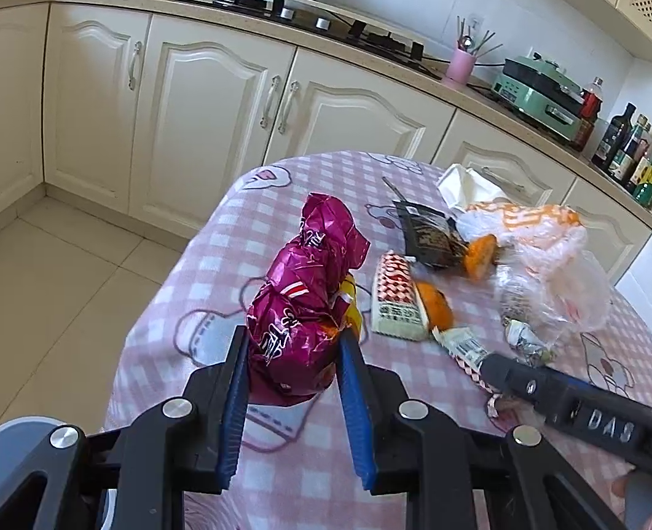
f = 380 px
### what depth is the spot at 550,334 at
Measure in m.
0.277 metres

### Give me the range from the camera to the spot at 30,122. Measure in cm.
89.3 centimetres

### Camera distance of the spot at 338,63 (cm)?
79.3 centimetres

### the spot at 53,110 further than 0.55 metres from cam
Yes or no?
Yes

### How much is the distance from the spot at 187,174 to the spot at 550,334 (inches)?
39.4 inches

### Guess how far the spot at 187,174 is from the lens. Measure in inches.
40.3 inches

